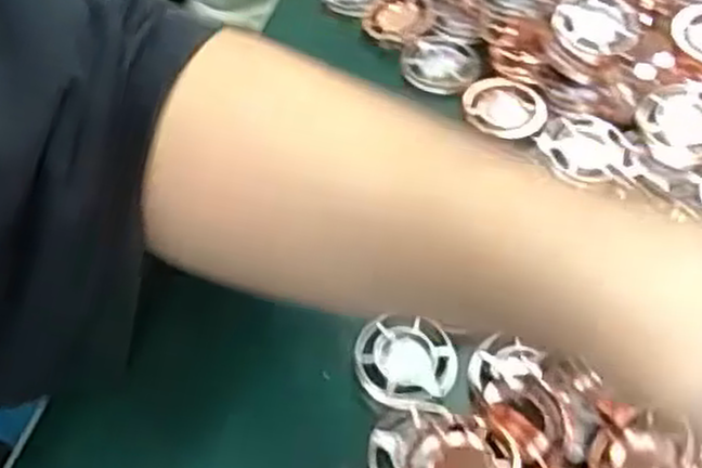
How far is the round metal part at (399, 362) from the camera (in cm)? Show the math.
Endpoints: (353, 362), (458, 362)
Real size ~ 4.2 cm
Size in pixels = 458 - 353 = 105 px
Focal length ~ 860 px
Distance from the camera = focal length * real size / size in pixels = 860 * 4.2 / 105 = 34.4 cm
